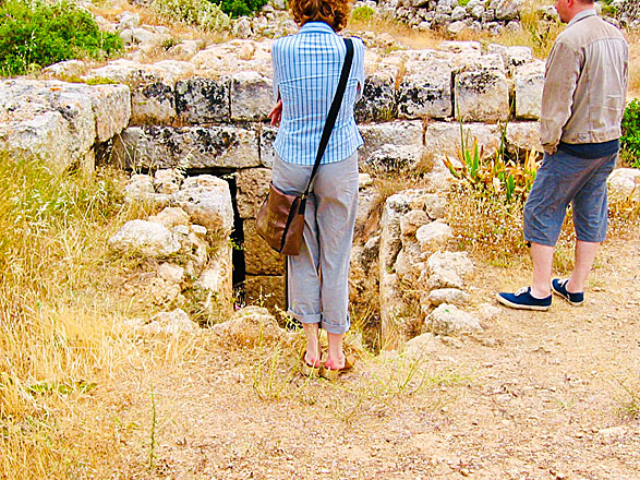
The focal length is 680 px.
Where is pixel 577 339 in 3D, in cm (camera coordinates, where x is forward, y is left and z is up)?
(434, -163, -63)

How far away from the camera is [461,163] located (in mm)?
6903

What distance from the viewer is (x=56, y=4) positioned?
9.11m

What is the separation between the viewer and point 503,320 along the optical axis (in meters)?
4.65

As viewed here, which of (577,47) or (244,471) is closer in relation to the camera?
(244,471)

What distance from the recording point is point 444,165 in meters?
7.11

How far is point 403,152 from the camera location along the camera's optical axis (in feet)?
23.9

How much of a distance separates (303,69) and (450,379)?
1923mm

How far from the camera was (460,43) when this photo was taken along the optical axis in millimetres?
9591

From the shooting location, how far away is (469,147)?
725cm

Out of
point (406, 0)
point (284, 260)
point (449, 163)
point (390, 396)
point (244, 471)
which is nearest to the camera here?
point (244, 471)

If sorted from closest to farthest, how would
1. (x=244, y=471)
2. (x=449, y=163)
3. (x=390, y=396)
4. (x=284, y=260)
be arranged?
(x=244, y=471) → (x=390, y=396) → (x=449, y=163) → (x=284, y=260)

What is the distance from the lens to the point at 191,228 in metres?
5.86

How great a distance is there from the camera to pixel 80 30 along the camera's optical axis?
27.7 feet

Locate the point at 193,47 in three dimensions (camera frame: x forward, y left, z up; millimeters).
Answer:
(8784, 1638, 2492)

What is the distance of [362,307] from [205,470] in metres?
3.74

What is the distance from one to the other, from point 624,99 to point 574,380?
1749 mm

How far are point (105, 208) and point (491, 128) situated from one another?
13.6 feet

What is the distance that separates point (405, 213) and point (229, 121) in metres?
2.25

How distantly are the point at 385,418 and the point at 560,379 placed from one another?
1.11 metres

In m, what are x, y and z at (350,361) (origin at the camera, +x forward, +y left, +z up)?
(3.93, -0.17, -0.70)

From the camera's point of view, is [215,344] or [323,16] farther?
[215,344]

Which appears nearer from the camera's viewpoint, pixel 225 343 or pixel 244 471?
pixel 244 471
